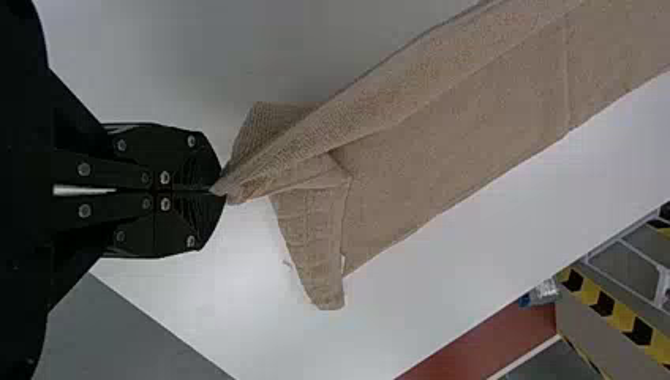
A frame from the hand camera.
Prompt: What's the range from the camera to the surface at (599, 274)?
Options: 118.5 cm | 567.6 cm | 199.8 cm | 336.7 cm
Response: 199.8 cm

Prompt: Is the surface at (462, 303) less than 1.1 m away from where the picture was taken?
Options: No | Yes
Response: Yes

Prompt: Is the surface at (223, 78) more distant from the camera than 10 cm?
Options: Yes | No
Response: Yes

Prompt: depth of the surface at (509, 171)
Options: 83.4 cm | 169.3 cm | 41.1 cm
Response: 41.1 cm

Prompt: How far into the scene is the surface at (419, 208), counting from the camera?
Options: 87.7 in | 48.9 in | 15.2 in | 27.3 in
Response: 15.2 in

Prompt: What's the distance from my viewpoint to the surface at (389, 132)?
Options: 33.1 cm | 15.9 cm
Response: 33.1 cm

